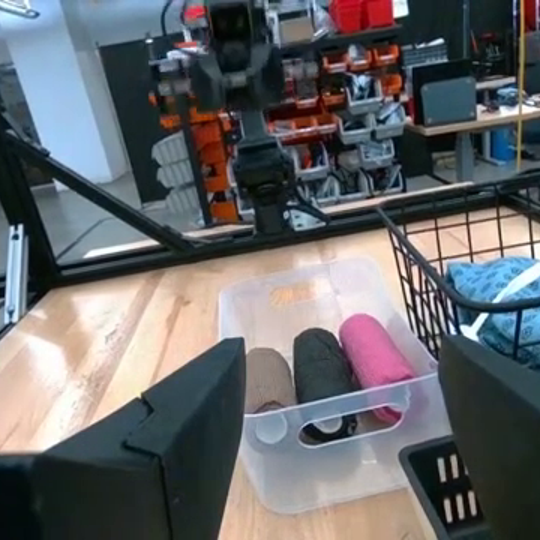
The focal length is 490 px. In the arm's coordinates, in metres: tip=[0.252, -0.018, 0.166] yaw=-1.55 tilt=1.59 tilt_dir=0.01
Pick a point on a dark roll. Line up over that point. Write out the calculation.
Dark roll: pixel (323, 368)
Spot straight below the gripper: below the image
Error right in the image ≈ -0.011 m
Error up in the image ≈ 0.216 m
Image right, in the arm's axes = (cos(yaw), sin(yaw)) = (cos(-1.55), sin(-1.55)) = (0.021, -1.000)
Image up, in the arm's axes = (-sin(yaw), cos(yaw)) = (1.000, 0.021)
Move = error right × image right + error up × image up = -0.011 × (0.021, -1.000) + 0.216 × (1.000, 0.021) = (0.216, 0.016) m
Target = tip + move = (0.252, -0.018) + (0.216, 0.016) = (0.468, -0.002) m
Distance to move = √(0.216² + 0.016²) = 0.217 m
Lined up before the move (within 0.02 m)? 0.217 ≥ 0.02, so no
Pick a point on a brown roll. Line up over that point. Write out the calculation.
Brown roll: pixel (264, 374)
Spot straight below the gripper: below the image
Error right in the image ≈ -0.053 m
Error up in the image ≈ 0.210 m
Image right, in the arm's axes = (cos(yaw), sin(yaw)) = (cos(-1.55), sin(-1.55)) = (0.021, -1.000)
Image up, in the arm's axes = (-sin(yaw), cos(yaw)) = (1.000, 0.021)
Move = error right × image right + error up × image up = -0.053 × (0.021, -1.000) + 0.210 × (1.000, 0.021) = (0.209, 0.057) m
Target = tip + move = (0.252, -0.018) + (0.209, 0.057) = (0.461, 0.039) m
Distance to move = √(0.209² + 0.057²) = 0.217 m
Lined up before the move (within 0.02 m)? 0.217 ≥ 0.02, so no
